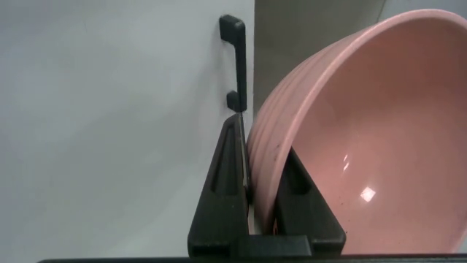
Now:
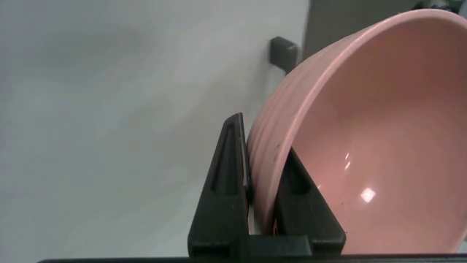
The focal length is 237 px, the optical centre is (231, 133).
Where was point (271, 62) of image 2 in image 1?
[223, 39]
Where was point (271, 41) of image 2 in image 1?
[220, 19]
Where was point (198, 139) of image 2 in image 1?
[157, 111]
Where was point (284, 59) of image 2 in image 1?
[232, 36]
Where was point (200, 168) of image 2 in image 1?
[164, 140]
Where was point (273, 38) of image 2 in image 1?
[221, 16]
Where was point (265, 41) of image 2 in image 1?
[214, 20]
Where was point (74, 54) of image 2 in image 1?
[25, 25]
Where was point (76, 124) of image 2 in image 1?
[35, 89]
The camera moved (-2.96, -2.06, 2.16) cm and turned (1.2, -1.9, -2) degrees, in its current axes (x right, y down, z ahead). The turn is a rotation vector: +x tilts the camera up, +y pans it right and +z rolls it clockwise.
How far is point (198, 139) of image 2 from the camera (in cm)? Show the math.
In image 1: (157, 111)
Lens distortion: small
Corrected for the turn = (157, 111) rotated by (-1.2, 1.9, 2) degrees = (166, 114)
Parallax in x = 166 - 198 = -32 px
Pixels from centre = 166 - 231 = -65 px
Depth = (focal length * move right - pixels from centre * move ahead) / parallax = (237 * (-2.96) - (-65) * 2.16) / (-32) = (-701.52 - (-140.4)) / (-32) = -561.12 / (-32) = 17.5 cm
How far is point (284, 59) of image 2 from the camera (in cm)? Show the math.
In image 1: (232, 36)
Lens distortion: small
Corrected for the turn = (232, 36) rotated by (-1.2, 1.9, 2) degrees = (243, 42)
Parallax in x = 243 - 284 = -41 px
Pixels from centre = 243 - 231 = 12 px
Depth = (focal length * move right - pixels from centre * move ahead) / parallax = (237 * (-2.96) - 12 * 2.16) / (-41) = (-701.52 - 25.92) / (-41) = -727.44 / (-41) = 17.7 cm
